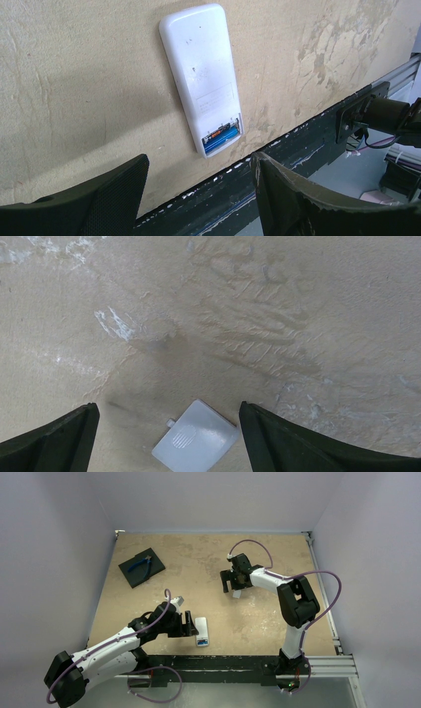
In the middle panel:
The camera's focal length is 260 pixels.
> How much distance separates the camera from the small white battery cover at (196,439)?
6.5 in
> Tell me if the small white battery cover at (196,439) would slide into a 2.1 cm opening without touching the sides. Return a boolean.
false
